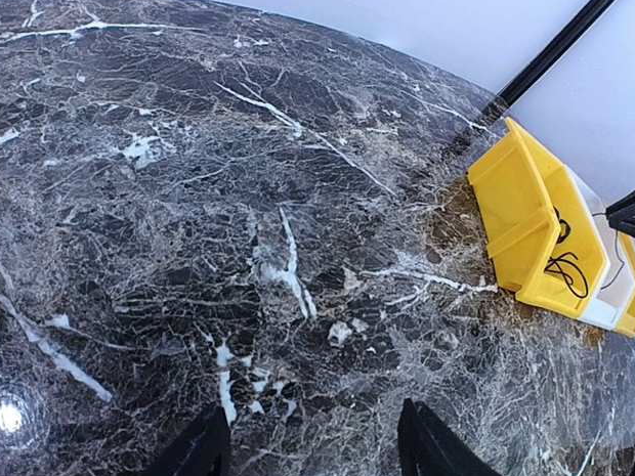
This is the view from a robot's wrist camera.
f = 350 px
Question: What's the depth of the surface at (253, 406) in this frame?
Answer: 5.9 inches

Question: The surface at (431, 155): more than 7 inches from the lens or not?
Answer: yes

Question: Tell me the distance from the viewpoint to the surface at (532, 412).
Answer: 9.1 inches

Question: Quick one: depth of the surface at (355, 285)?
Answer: 8.4 inches

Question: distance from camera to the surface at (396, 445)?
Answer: 3.1 inches

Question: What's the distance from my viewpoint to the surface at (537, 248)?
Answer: 9.8 inches

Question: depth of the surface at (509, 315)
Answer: 10.8 inches

